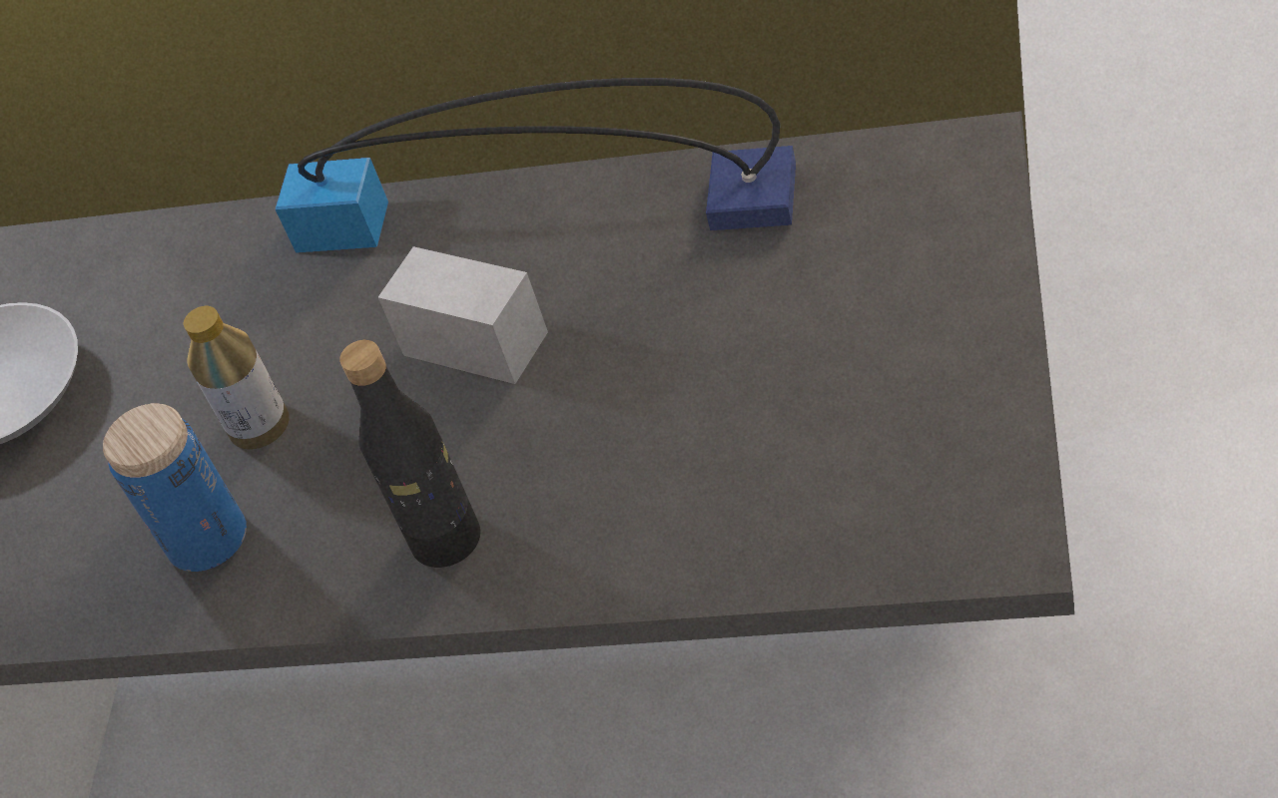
Q: Report the point-to-point distance between the block at pixel (464, 314) and the bottle at pixel (234, 380). Reply in plain English.
A: Just about 0.20 meters.
Q: Report the point-to-point distance between the jar at pixel (174, 487) and pixel (966, 321). Reply in plain English.
A: Just about 0.66 meters.
Q: Report the point-to-point distance between pixel (795, 166) and pixel (209, 520). Reply in plain English.
A: Just about 0.62 meters.
